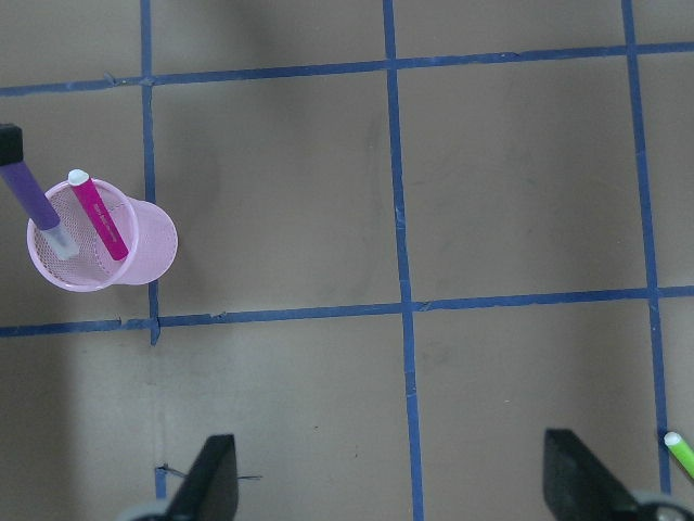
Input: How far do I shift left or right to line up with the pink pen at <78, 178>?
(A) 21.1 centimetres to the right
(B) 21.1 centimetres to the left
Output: B
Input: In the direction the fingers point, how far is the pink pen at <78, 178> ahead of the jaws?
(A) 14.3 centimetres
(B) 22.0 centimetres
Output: B
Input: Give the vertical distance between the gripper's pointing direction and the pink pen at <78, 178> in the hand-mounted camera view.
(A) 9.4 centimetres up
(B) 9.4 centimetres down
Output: A
